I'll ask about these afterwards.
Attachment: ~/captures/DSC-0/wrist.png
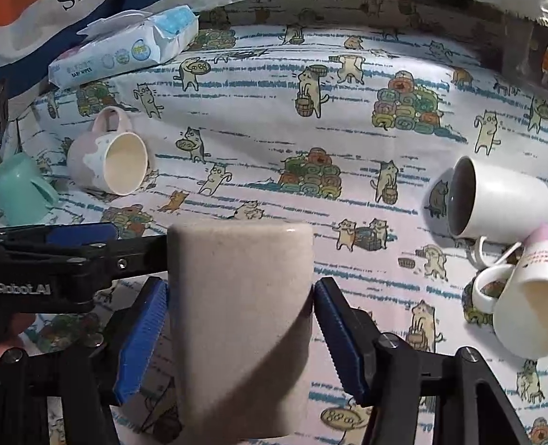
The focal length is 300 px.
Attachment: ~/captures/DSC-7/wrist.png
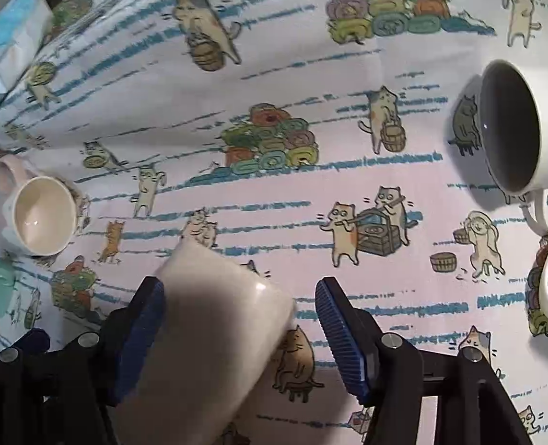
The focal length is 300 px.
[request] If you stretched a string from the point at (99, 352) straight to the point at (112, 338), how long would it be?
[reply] 6mm
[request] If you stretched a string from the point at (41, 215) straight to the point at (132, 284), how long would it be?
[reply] 140mm
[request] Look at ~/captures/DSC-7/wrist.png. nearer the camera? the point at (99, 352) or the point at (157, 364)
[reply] the point at (99, 352)
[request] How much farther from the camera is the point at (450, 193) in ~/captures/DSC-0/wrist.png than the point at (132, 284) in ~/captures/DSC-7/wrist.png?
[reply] 81mm
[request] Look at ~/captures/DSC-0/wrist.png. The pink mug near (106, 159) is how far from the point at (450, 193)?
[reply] 405mm
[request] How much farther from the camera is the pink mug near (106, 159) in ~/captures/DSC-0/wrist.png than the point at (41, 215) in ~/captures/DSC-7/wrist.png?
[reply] 70mm
